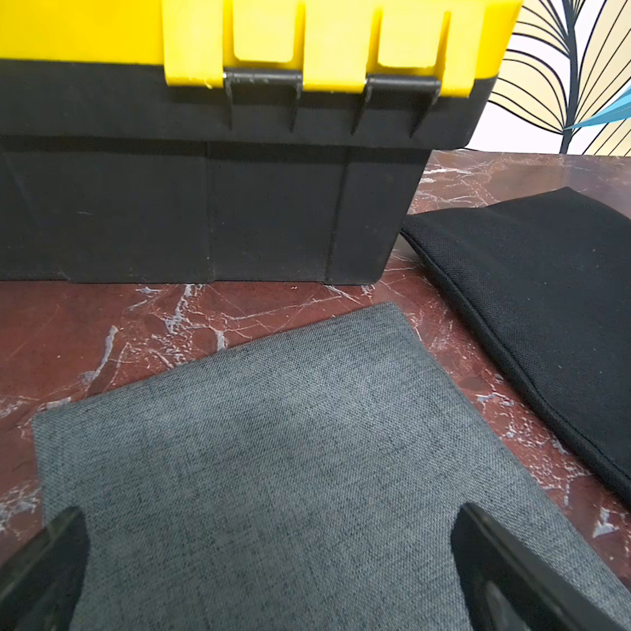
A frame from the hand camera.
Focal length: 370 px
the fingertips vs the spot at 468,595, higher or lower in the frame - higher
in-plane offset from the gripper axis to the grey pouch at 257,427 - left 1 cm / down 5 cm
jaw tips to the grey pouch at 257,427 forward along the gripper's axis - 8 cm
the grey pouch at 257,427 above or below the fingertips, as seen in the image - above
